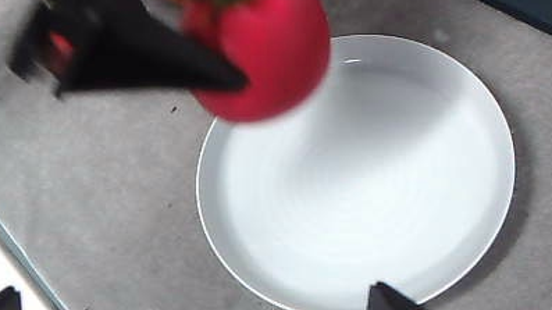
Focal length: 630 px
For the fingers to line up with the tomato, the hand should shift 3 centimeters to the right.
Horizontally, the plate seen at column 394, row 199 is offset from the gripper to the right.
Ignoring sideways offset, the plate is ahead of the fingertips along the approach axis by 23 centimeters.
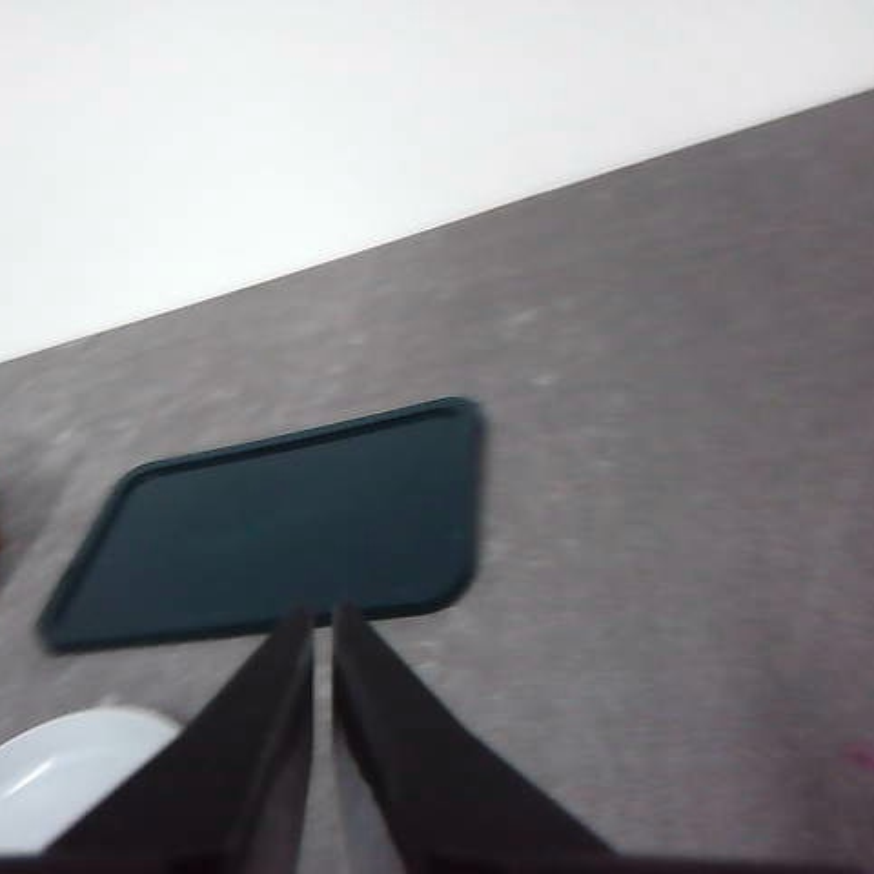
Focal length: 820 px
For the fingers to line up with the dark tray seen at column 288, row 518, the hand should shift 2 centimeters to the left.
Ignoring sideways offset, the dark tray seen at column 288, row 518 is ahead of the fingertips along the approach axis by 32 centimeters.
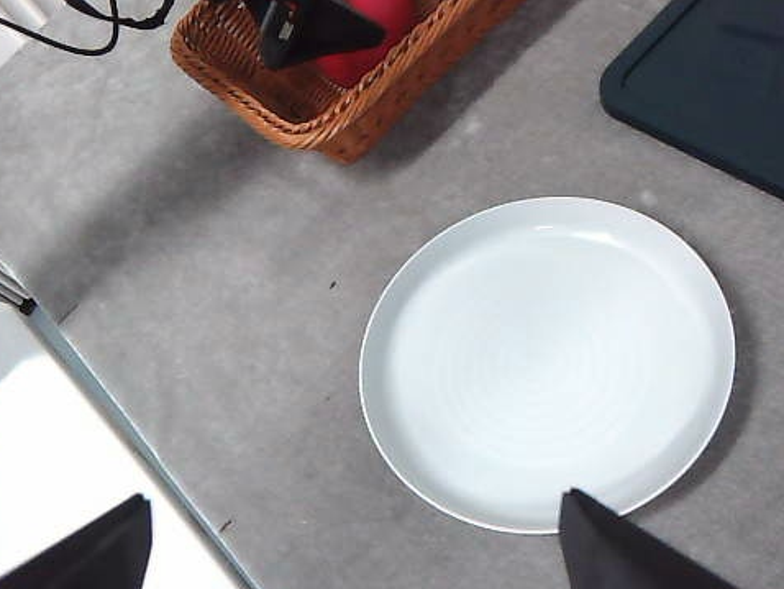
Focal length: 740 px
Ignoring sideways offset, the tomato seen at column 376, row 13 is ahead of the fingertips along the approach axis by 39 centimeters.
